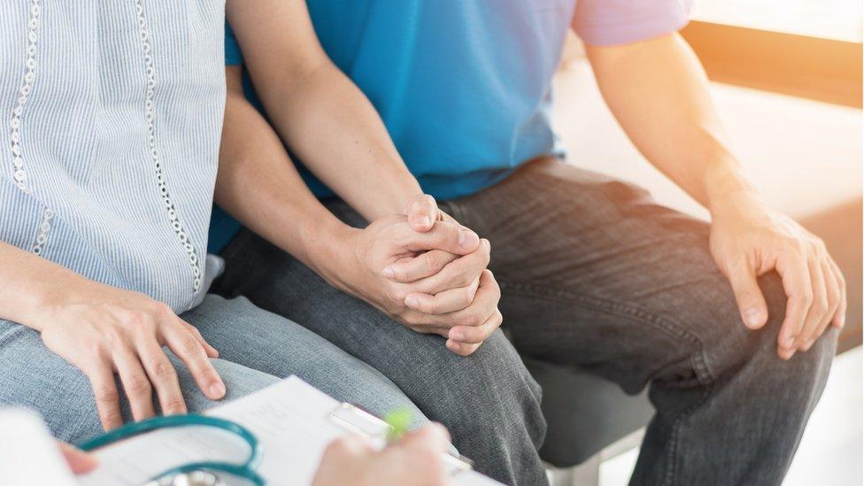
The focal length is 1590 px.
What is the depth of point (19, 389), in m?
1.247
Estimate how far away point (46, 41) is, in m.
1.303
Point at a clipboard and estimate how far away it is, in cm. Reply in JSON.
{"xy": [275, 429], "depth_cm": 109.9}
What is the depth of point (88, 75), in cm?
132.7
